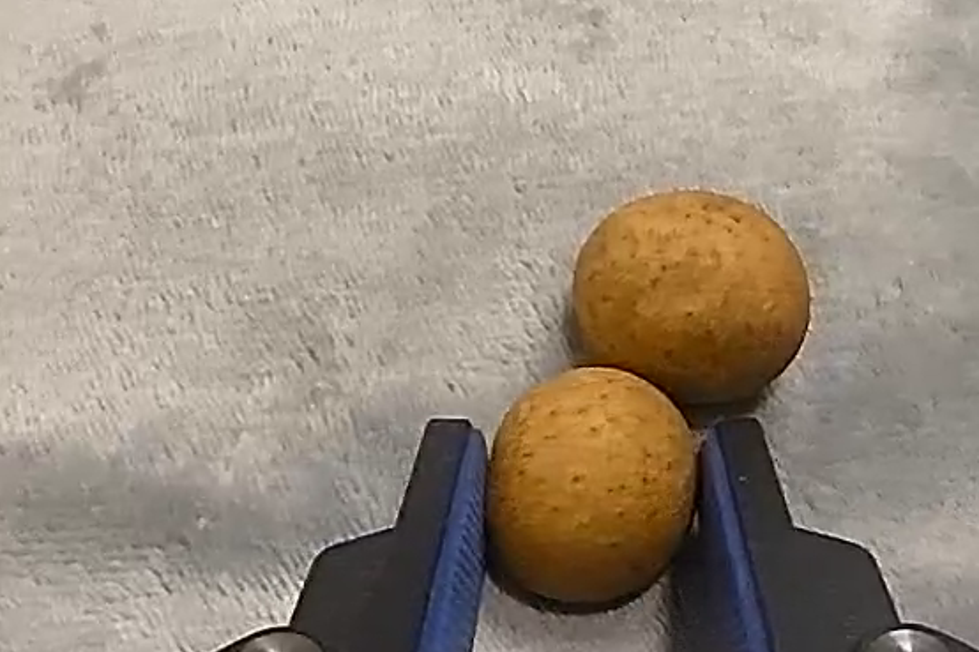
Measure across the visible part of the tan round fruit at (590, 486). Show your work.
Real span ≈ 2.7 cm
Edges: (577, 606), (603, 368)
Span in the image = √((603 - 577)² + (606 - 368)²) = 239 px
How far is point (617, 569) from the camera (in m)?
0.112
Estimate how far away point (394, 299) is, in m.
0.137
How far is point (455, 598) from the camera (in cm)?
9.4
